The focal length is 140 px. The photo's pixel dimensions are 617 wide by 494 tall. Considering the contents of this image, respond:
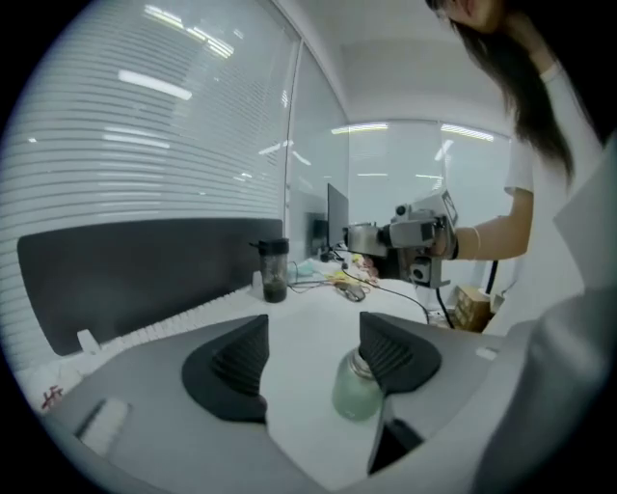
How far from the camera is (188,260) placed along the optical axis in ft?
0.961

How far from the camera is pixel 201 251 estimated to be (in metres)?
0.323

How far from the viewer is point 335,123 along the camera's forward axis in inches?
45.04

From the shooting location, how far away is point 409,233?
13.4 cm

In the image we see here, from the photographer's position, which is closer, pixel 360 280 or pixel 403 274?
pixel 403 274

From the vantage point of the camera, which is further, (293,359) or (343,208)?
(343,208)

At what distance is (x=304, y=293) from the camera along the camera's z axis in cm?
48.7

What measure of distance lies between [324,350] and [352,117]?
2.206m

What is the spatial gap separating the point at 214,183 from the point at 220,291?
0.319 meters

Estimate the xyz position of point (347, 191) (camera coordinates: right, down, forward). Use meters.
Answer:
(0.452, -0.653, 1.647)

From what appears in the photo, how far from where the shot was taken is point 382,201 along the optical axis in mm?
1508

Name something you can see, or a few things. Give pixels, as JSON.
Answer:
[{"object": "bottle", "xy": [356, 394]}]

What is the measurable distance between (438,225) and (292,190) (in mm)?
663

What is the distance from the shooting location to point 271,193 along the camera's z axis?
1.911ft

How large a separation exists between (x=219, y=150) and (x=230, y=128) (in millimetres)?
96

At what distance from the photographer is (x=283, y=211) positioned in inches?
26.49

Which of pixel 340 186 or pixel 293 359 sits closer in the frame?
pixel 293 359

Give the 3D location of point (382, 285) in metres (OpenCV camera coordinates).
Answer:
(0.302, 0.163, 0.557)
